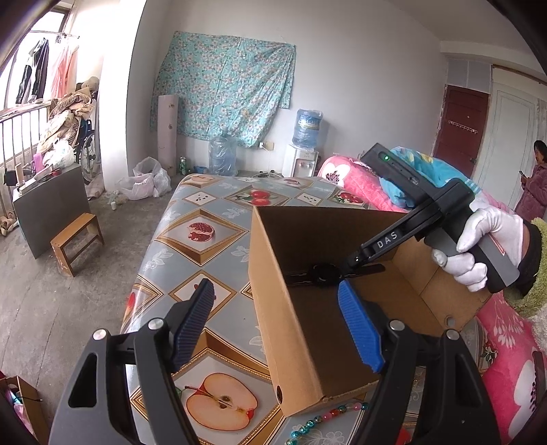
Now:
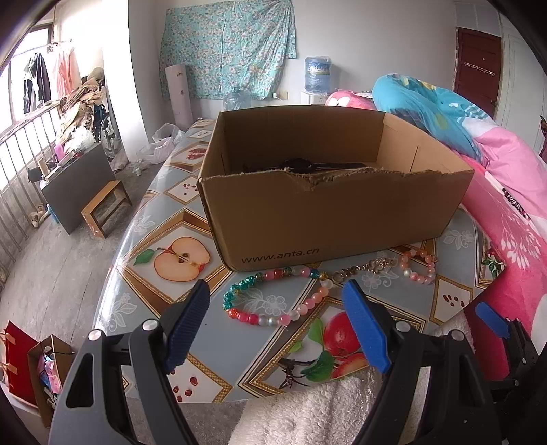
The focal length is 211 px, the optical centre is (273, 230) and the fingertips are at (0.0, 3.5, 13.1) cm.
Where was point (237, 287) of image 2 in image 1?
[300, 434]
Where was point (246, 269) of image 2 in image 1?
[305, 414]
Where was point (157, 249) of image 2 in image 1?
[185, 387]
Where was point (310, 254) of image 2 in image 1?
[359, 390]
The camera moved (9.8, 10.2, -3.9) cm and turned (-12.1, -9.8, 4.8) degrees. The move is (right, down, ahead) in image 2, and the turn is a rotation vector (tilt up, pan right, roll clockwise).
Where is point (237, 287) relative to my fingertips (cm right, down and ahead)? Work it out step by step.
Match in image 1: (300, 434)
Lens distortion: too large to triangulate
Estimated depth ≈ 19.3 cm
Right of the camera ≈ -3.4 cm
Down from the camera ≈ 5.4 cm
Offset = (right, down, depth) - fingertips = (-3.4, 5.4, 19.3) - (0.0, 3.5, 13.1) = (-3.4, 1.9, 6.2) cm
Between the fingers? no
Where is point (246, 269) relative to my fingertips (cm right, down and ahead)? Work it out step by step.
Match in image 1: (305, 414)
Lens distortion: too large to triangulate
Estimated depth ≈ 20.8 cm
Right of the camera = (x - centre x) × depth / focal length = (246 - 273) × 20.8 / 211 = -2.7 cm
Down from the camera = (y - centre y) × depth / focal length = (269 - 230) × 20.8 / 211 = 3.8 cm
Offset = (right, down, depth) - fingertips = (-2.7, 3.8, 20.8) - (0.0, 3.5, 13.1) = (-2.7, 0.3, 7.7) cm
Between the fingers? no
